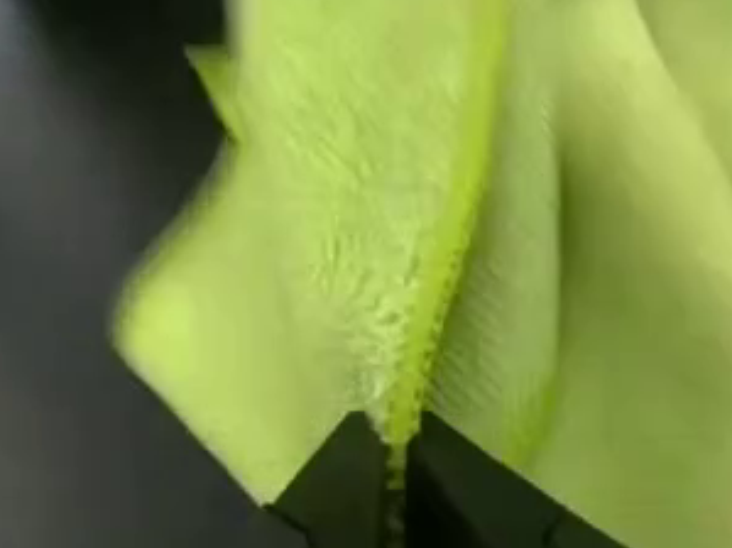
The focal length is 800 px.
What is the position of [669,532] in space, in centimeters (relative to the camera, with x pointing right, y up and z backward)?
(4.5, -3.9, -11.9)

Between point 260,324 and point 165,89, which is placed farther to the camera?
point 165,89

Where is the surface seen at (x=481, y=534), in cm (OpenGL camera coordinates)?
(1.0, -2.3, -6.9)

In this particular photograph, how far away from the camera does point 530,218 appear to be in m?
0.133

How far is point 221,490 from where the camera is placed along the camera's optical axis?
14.8 centimetres

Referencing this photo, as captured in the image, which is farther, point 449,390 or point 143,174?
point 143,174

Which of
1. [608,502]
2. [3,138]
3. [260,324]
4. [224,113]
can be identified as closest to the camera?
[608,502]

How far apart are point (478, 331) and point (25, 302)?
0.122 metres

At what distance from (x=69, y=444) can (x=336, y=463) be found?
0.103 m

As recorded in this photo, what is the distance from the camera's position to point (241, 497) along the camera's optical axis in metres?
0.146

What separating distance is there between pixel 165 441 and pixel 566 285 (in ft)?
0.275

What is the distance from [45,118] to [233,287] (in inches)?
4.30

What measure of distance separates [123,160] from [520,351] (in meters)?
0.125

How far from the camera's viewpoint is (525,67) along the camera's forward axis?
0.451 feet

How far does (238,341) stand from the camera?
152 millimetres

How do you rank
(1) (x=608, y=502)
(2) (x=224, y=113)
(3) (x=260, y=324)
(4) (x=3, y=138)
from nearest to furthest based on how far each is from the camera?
(1) (x=608, y=502)
(3) (x=260, y=324)
(2) (x=224, y=113)
(4) (x=3, y=138)

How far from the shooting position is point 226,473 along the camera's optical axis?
0.149 metres

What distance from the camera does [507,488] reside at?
3.12 inches

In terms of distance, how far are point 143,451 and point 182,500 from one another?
15 mm

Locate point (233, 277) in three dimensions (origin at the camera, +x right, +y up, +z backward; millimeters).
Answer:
(-27, -1, -157)

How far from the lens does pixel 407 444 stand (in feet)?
0.304

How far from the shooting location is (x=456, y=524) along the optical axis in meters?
0.074

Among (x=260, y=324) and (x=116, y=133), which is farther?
(x=116, y=133)
